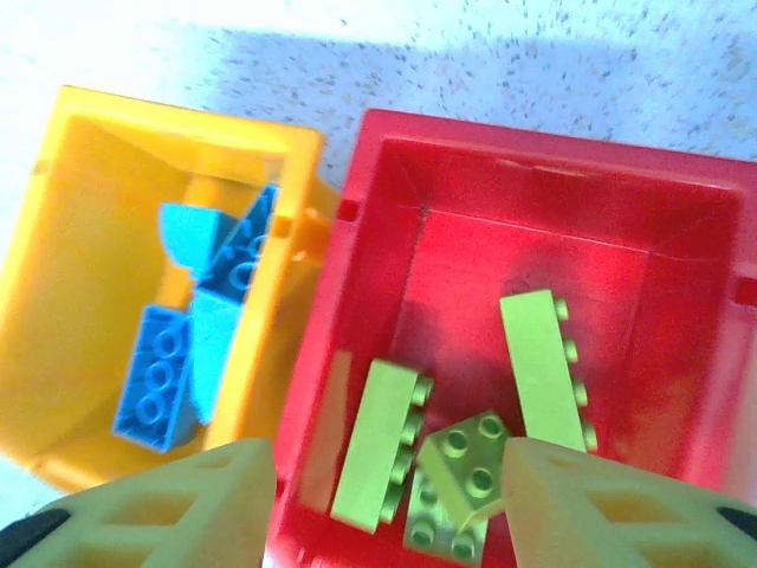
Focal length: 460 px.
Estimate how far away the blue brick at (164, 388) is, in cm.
21.3
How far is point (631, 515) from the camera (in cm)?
7.1
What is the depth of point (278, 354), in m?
0.164
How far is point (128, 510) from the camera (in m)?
0.068
